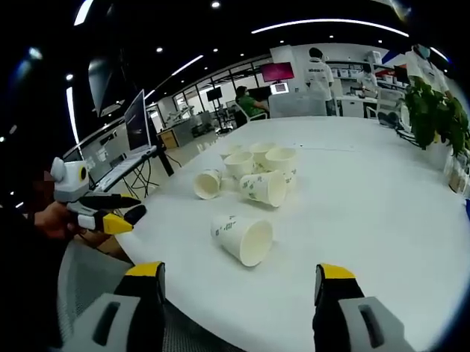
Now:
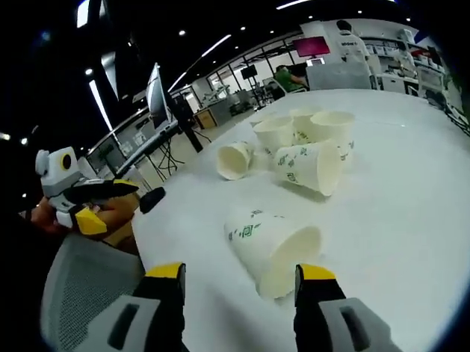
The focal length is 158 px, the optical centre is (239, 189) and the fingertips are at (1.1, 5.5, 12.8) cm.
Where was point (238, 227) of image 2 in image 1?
[222, 225]
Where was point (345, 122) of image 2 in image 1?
[289, 157]
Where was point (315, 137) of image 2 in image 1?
[268, 167]
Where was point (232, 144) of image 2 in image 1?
[207, 172]
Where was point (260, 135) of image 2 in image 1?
[229, 166]
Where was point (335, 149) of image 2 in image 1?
[281, 175]
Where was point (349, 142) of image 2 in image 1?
[292, 170]
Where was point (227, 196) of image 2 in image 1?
[204, 211]
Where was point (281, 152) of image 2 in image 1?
[244, 178]
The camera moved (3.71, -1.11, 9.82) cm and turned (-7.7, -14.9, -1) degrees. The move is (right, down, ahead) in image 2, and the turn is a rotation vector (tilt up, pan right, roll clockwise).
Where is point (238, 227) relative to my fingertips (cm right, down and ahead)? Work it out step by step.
Same point in image 1: (222, 225)
Lens distortion: small
Without the rotation = (222, 225) rotated by (7.7, 14.9, 1) degrees = (263, 203)
Disparity in x = 263 - 238 = 25 px
Pixels from centre = 263 - 239 = 24 px
Depth = (focal length * move right - pixels from centre * move ahead) / disparity = (158 * 3.71 - 24 * 9.82) / 25 = (586.18 - 235.68) / 25 = 350.5 / 25 = 14.0 cm
Right of the camera = (x - centre x) * depth / focal length = (238 - 239) * 14.0 / 158 = -0.1 cm
Down from the camera = (y - centre y) * depth / focal length = (227 - 189) * 14.0 / 158 = 3.4 cm
From the fingertips = (right, down, depth) - fingertips = (-0.1, 3.4, 14.0) - (1.1, 5.5, 12.8) = (-1.2, -2.1, 1.2) cm
Between the fingers? no
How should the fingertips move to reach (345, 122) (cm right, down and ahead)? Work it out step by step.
Same point in image 1: (289, 157)
Lens distortion: too large to triangulate
Depth: about 16.8 cm
Right of the camera: about 14.9 cm
Down from the camera: about -9.4 cm
From the fingertips = (right, down, depth) - fingertips = (14.9, -9.4, 16.8) - (1.1, 5.5, 12.8) = (13.8, -14.9, 4.0) cm
Between the fingers? no
